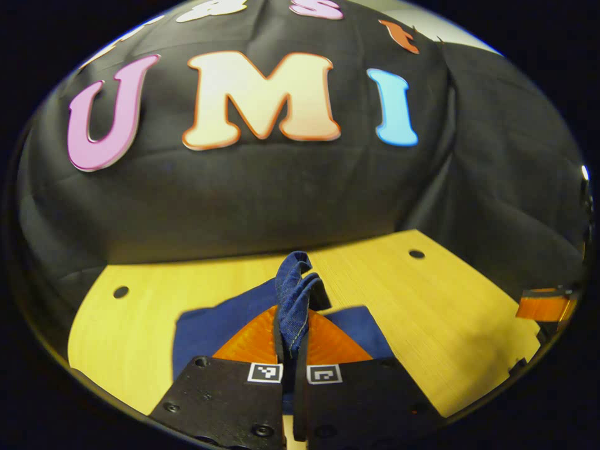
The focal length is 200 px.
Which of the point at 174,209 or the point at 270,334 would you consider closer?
the point at 270,334

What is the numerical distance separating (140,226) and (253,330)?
17.59 inches

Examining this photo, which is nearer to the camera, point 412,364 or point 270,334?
point 270,334

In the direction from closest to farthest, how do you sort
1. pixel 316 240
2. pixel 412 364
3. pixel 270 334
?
1. pixel 270 334
2. pixel 412 364
3. pixel 316 240

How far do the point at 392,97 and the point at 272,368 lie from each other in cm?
61.9

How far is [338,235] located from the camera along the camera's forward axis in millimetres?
540

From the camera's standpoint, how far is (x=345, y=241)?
0.577m

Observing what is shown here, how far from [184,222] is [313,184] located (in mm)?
312

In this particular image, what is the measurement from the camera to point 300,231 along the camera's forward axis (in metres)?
0.496

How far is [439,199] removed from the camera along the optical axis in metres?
0.596

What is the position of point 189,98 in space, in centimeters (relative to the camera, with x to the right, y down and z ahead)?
(-22.1, -29.3, 28.0)

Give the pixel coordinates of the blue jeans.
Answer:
(204, 329)

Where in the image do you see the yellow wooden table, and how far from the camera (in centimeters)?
[447, 325], 26.4 centimeters

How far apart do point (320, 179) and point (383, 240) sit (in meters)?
0.320

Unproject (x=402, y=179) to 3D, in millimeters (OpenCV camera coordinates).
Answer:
(300, -152, 519)

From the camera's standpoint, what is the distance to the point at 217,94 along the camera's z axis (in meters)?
0.295

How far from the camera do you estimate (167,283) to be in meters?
0.368

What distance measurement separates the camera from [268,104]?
33.5cm

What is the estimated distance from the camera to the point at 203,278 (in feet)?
1.331
